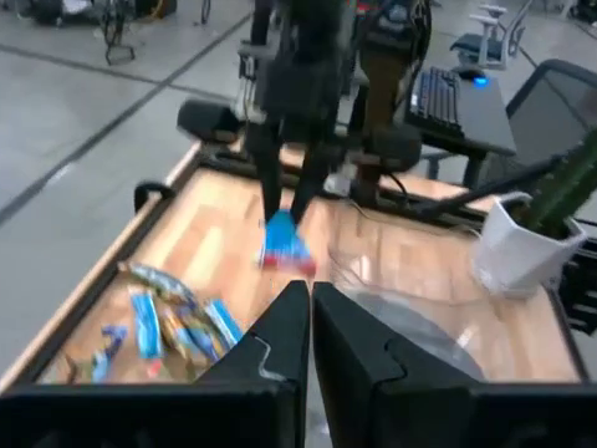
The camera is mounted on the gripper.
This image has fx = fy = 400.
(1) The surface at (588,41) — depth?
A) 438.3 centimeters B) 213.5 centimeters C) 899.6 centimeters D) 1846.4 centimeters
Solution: A
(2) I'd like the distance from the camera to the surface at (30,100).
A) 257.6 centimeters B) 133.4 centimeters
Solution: A
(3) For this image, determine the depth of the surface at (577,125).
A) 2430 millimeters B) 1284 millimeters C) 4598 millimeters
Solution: B
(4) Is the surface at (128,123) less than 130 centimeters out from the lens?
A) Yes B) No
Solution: B
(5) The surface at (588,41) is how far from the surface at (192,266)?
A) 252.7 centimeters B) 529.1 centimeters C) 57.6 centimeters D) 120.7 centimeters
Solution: B
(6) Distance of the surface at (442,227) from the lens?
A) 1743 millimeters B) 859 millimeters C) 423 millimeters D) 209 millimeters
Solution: B
